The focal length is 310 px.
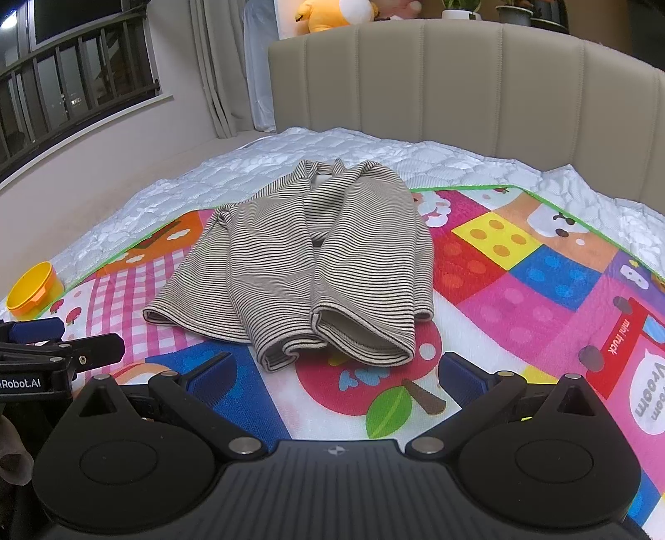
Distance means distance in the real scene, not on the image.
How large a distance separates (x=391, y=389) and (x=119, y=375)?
0.820 feet

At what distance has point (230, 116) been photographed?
1.46m

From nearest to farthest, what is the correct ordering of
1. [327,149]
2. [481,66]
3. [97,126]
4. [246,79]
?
[481,66] → [327,149] → [97,126] → [246,79]

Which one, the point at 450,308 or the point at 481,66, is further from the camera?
the point at 481,66

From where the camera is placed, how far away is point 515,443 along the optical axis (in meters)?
0.05

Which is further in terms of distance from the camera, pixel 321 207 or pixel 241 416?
pixel 321 207

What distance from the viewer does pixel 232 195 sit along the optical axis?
0.55 m

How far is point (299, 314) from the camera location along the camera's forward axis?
239 mm

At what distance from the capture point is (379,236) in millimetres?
321

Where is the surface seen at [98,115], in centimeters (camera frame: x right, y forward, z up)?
(-113.5, 100.2, 79.4)

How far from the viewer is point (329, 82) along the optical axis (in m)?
0.74

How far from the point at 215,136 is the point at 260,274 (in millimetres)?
1569

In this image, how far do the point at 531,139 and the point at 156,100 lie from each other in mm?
1604

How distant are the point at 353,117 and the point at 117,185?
1201 millimetres

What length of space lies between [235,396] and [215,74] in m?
1.67

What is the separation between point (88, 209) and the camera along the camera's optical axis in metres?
1.09

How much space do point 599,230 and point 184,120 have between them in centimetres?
175.3

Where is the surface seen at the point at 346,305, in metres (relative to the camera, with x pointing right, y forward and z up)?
(0.008, 0.215, -0.017)

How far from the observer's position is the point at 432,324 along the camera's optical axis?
270mm

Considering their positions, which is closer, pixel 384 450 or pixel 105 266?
pixel 384 450

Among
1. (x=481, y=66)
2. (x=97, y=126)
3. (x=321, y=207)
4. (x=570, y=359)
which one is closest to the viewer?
(x=570, y=359)

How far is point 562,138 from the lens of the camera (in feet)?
1.51

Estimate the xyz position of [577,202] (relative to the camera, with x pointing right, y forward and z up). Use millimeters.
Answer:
(428, 411, 138)
